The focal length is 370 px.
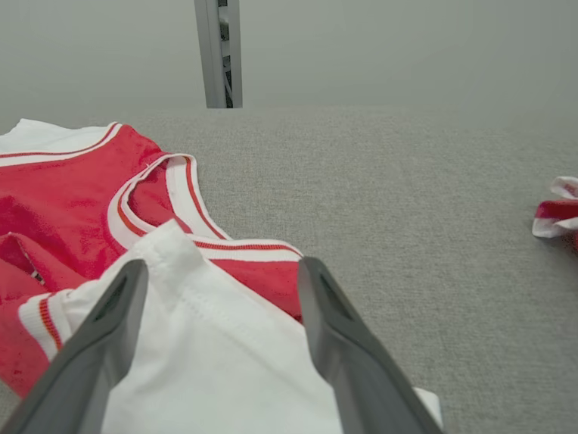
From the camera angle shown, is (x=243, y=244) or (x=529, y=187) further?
(x=529, y=187)

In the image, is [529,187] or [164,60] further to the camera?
[164,60]

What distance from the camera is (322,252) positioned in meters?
0.213

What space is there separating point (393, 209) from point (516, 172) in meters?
0.110

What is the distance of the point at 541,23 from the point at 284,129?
0.484m

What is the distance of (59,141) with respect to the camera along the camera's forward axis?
0.881ft

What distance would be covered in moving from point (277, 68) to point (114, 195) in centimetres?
47.0

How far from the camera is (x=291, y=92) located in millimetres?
648

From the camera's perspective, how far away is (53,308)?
0.348 ft

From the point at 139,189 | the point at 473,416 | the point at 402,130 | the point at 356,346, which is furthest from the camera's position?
the point at 402,130

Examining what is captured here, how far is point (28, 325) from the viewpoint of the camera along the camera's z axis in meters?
0.107

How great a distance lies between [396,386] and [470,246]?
0.586 feet

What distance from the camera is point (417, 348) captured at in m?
0.177

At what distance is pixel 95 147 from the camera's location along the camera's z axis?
267mm

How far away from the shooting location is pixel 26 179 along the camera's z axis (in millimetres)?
225

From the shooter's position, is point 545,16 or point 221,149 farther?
point 545,16

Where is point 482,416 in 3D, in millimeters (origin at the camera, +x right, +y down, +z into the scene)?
(72, 75, 158)

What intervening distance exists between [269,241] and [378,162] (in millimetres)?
130

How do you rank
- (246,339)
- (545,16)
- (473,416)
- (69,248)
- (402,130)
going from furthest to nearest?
(545,16) → (402,130) → (69,248) → (473,416) → (246,339)

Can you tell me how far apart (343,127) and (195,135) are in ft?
0.427

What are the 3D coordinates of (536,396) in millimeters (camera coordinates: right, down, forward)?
(96, 70, 167)

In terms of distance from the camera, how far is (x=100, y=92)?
61.3 centimetres

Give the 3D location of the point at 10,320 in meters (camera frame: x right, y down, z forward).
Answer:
(-0.091, 0.035, 0.110)
